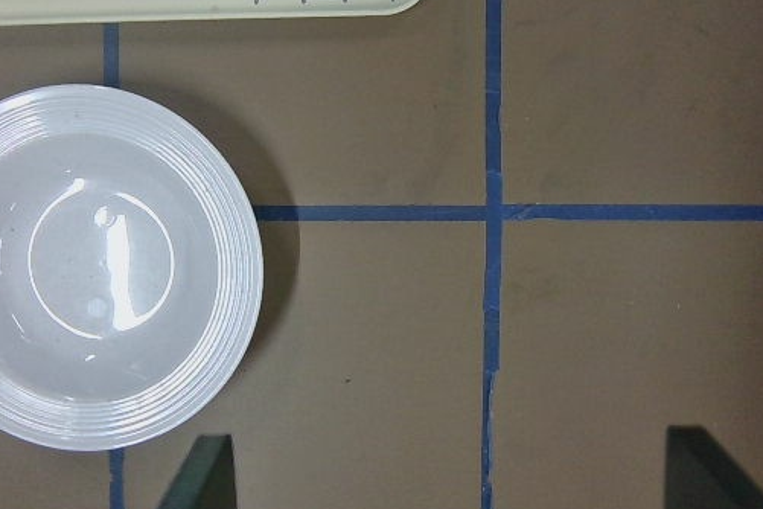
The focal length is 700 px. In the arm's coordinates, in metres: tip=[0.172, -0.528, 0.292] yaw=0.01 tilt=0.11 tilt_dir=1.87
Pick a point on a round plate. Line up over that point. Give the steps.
Round plate: at (83, 247)
Going straight down, the gripper lands at: (428, 285)
Gap right in the picture ≈ -0.219 m
Gap up in the picture ≈ 0.028 m
Picture right, in the arm's axes = (cos(yaw), sin(yaw)) = (cos(0.01), sin(0.01)) = (1.000, 0.010)
Picture up, in the arm's axes = (-sin(yaw), cos(yaw)) = (-0.010, 1.000)
Move = gap right · picture right + gap up · picture up = -0.219 · (1.000, 0.010) + 0.028 · (-0.010, 1.000) = (-0.219, 0.026) m
New position = tip + move = (0.172, -0.528) + (-0.219, 0.026) = (-0.047, -0.502) m
Distance to move = √((-0.219)² + 0.026²) = 0.221 m
Lined up to begin with (within 0.02 m)? 0.221 ≥ 0.02, so no
